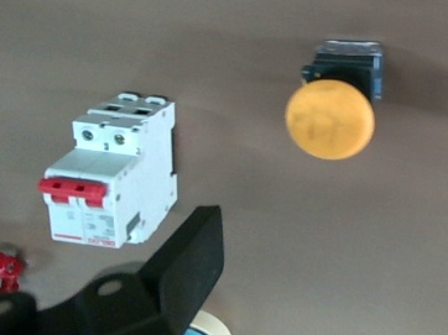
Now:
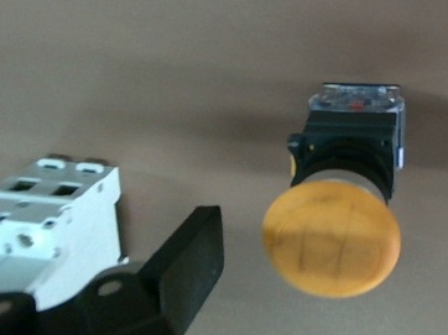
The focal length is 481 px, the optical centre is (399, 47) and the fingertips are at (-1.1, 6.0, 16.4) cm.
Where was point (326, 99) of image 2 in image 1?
[327, 48]
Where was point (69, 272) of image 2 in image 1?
[145, 169]
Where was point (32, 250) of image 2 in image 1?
[123, 147]
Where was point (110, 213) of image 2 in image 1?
[168, 135]
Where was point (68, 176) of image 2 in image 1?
[141, 105]
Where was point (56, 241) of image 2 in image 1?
[138, 143]
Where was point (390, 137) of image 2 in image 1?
[371, 69]
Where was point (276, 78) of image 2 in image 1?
[293, 37]
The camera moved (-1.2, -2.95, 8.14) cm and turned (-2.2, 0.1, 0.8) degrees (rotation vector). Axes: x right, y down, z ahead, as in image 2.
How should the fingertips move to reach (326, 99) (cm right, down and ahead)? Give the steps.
Same point in image 1: (327, 48)
Lens distortion: small
Corrected for the turn = (327, 48) rotated by (2.2, -0.1, -0.8) degrees = (326, 31)
Shift in y = 31 - 99 = -68 px
Pixels from centre = 31 - 47 = -16 px
Depth = (focal length * move down - pixels from centre * move ahead) / shift = (481 * (-2.95) - (-16) * 8.14) / (-68) = (-1418.95 - (-130.24)) / (-68) = -1288.71 / (-68) = 19.0 cm
Right of the camera = (x - centre x) * depth / focal length = (326 - 399) * 19.0 / 481 = -2.9 cm
Down from the camera = (y - centre y) * depth / focal length = (99 - 47) * 19.0 / 481 = 2.1 cm
Offset = (right, down, depth) - fingertips = (-2.9, 2.1, 19.0) - (-1.1, 6.0, 16.4) = (-1.8, -3.9, 2.6) cm
Would the fingertips close on that exact spot? no
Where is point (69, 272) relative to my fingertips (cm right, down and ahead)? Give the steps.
Same point in image 1: (145, 169)
Lens distortion: small
Corrected for the turn = (145, 169) rotated by (2.2, -0.1, -0.8) degrees = (148, 153)
Shift in y = 153 - 272 = -119 px
Pixels from centre = 153 - 47 = 106 px
Depth = (focal length * move down - pixels from centre * move ahead) / shift = (481 * (-2.95) - 106 * 8.14) / (-119) = (-1418.95 - 862.84) / (-119) = -2281.79 / (-119) = 19.2 cm
Right of the camera: about -13.3 cm
Down from the camera: about 9.1 cm
Offset = (right, down, depth) - fingertips = (-13.3, 9.1, 19.2) - (-1.1, 6.0, 16.4) = (-12.2, 3.1, 2.8) cm
Would the fingertips close on that exact spot? no
